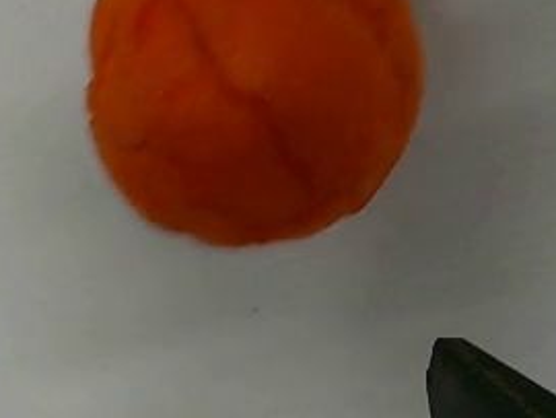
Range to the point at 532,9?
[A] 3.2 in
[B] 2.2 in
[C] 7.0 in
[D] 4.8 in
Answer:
C
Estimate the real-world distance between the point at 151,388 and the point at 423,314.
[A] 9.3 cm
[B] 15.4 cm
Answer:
A
